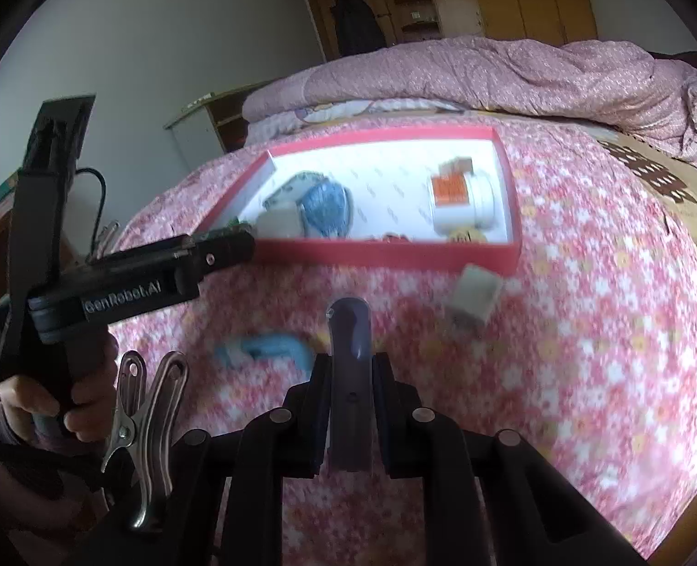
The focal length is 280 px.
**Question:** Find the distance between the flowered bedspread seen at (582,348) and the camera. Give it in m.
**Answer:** Estimated at 0.118 m.

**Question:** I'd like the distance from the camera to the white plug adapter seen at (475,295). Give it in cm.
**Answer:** 13.9 cm, roughly.

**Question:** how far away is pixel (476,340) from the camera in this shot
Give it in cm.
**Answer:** Its depth is about 14.6 cm.

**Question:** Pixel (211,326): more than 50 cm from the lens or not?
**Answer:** no

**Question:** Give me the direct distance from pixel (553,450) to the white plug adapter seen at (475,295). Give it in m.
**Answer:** Straight line: 0.096 m.

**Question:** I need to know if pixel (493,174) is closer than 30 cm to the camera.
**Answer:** yes

